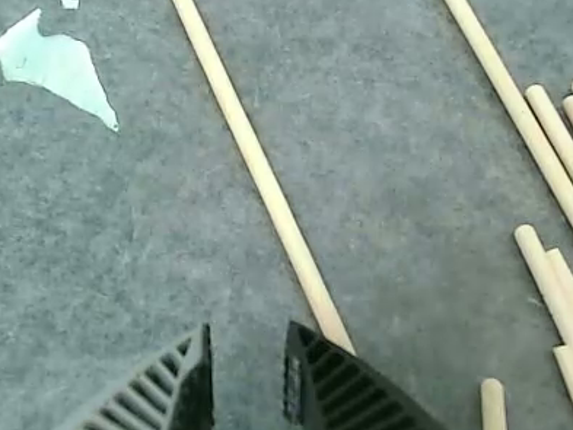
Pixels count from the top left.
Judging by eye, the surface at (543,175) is 204 mm from the camera.
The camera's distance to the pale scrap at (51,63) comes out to 188 mm.
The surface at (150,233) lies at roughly 174 mm from the camera.
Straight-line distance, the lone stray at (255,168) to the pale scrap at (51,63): 66 mm.
